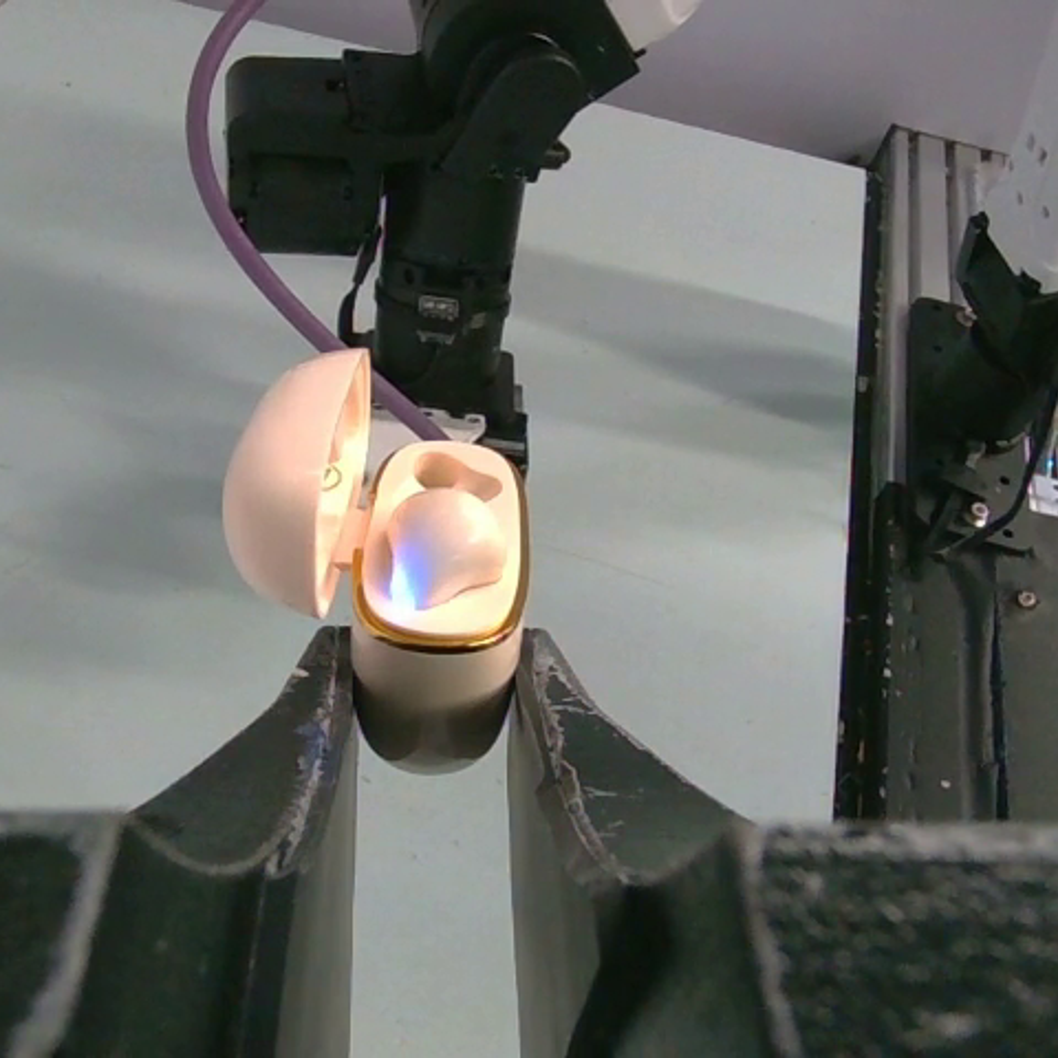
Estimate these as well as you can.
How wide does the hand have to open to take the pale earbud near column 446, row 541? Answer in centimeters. My estimate is 1.4 centimeters.
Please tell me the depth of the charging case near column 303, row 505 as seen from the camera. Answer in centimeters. Looks like 11.1 centimeters.
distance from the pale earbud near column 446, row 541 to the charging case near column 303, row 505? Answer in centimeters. 1.8 centimeters
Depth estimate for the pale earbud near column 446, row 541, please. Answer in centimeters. 11.7 centimeters.
